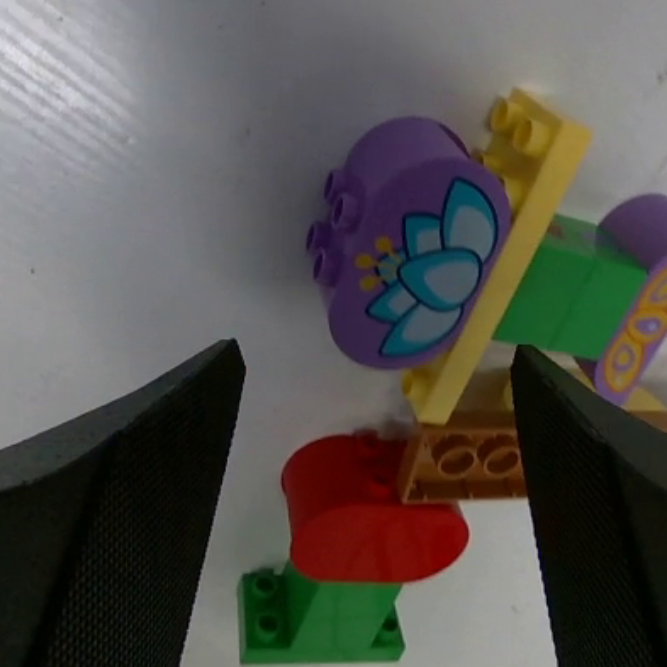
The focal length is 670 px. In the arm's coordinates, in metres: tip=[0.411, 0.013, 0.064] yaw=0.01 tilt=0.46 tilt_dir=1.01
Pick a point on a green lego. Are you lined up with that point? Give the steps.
Green lego: pixel (297, 618)
Spot straight below the gripper: (352, 297)
Offset right in the image ≈ -0.023 m
Offset up in the image ≈ -0.141 m
Image right, in the arm's axes = (cos(yaw), sin(yaw)) = (cos(0.01), sin(0.01)) = (1.000, 0.010)
Image up, in the arm's axes = (-sin(yaw), cos(yaw)) = (-0.010, 1.000)
Move = offset right × image right + offset up × image up = -0.023 × (1.000, 0.010) + (-0.141) × (-0.010, 1.000) = (-0.022, -0.141) m
Goal = tip + move = (0.411, 0.013) + (-0.022, -0.141) = (0.389, -0.128) m
Length of the move = √((-0.022)² + (-0.141)²) = 0.143 m
Lined up (within 0.02 m)? 0.143 ≥ 0.02, so no
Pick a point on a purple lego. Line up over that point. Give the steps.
Purple lego: pixel (404, 252)
Spot straight below the gripper: (352, 297)
Offset right in the image ≈ 0.013 m
Offset up in the image ≈ 0.012 m
Image right, in the arm's axes = (cos(yaw), sin(yaw)) = (cos(0.01), sin(0.01)) = (1.000, 0.010)
Image up, in the arm's axes = (-sin(yaw), cos(yaw)) = (-0.010, 1.000)
Move = offset right × image right + offset up × image up = 0.013 × (1.000, 0.010) + 0.012 × (-0.010, 1.000) = (0.013, 0.012) m
Goal = tip + move = (0.411, 0.013) + (0.013, 0.012) = (0.424, 0.025) m
Length of the move = √(0.013² + 0.012²) = 0.018 m
Lined up already (within 0.02 m)? 0.018 < 0.02, so yes
